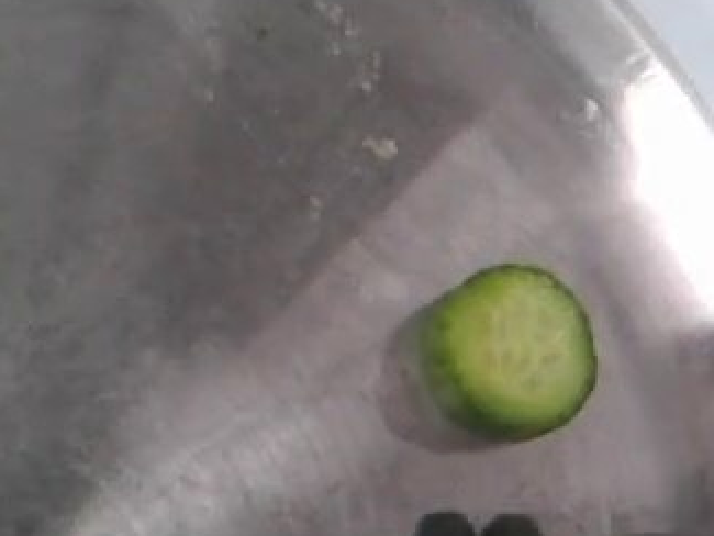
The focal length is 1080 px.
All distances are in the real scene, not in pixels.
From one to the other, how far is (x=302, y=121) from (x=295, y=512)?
0.059 m

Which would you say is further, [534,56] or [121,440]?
[534,56]

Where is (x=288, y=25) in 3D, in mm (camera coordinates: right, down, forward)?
(-10, -38, 173)

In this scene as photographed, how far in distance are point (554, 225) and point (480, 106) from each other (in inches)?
0.92

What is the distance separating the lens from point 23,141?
0.513ft

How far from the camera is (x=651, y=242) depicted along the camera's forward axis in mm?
181

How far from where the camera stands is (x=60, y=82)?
0.525ft

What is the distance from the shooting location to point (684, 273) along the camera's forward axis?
0.182 metres

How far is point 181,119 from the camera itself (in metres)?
0.164

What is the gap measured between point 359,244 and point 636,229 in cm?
5.0

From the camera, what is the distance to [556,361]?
161mm

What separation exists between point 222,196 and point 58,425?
40mm

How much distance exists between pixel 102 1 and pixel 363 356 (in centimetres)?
6.5

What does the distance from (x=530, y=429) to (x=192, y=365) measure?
50 mm

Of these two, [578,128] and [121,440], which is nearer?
[121,440]

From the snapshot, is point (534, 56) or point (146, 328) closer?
point (146, 328)

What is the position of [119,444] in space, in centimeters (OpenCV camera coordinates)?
(-3.2, 2.4, 14.8)

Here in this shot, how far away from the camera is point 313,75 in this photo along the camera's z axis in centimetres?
17.2

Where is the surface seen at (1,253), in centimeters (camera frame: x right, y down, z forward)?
(-4.7, -0.2, 15.1)

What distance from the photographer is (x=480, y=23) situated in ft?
0.605

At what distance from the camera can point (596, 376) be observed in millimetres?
167
